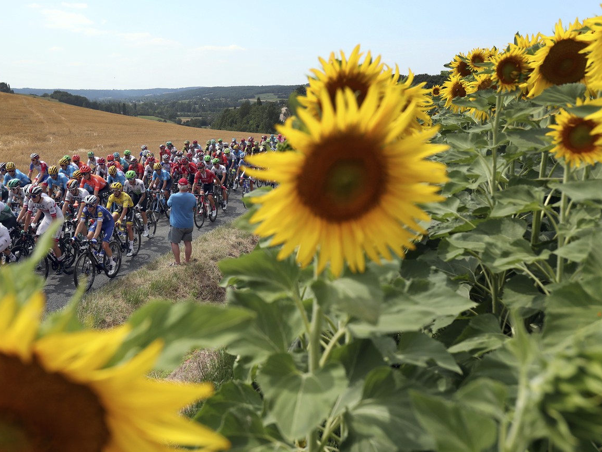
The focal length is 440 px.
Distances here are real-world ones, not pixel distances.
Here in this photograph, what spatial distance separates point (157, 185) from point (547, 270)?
16.9 metres

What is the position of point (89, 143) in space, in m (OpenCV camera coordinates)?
(-25.38, -9.95, 51.12)

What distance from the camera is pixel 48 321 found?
75cm

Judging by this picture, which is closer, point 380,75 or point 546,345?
point 546,345

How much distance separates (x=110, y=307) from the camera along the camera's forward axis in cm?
902

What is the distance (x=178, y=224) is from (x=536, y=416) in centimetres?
1125

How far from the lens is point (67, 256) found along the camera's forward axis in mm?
11144

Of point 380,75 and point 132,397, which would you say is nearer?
point 132,397

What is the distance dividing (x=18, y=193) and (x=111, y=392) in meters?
15.7

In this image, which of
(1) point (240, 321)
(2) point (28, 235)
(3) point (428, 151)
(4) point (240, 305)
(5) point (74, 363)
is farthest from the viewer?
(2) point (28, 235)

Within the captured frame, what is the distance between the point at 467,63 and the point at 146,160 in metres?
17.1

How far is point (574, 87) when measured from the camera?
259 centimetres

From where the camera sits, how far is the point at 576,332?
4.45 ft

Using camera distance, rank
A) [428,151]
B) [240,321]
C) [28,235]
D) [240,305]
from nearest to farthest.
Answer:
1. [240,321]
2. [428,151]
3. [240,305]
4. [28,235]

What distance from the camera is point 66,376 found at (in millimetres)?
747

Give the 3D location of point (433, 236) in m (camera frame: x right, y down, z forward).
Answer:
(0.69, 0.05, 2.35)

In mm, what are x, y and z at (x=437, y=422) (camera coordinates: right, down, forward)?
(326, 472, 1083)

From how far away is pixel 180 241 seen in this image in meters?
11.8

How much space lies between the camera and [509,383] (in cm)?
146

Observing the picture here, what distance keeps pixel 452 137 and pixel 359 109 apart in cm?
194

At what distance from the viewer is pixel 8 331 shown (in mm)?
701

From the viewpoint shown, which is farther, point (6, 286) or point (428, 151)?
point (428, 151)

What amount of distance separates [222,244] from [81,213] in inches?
170
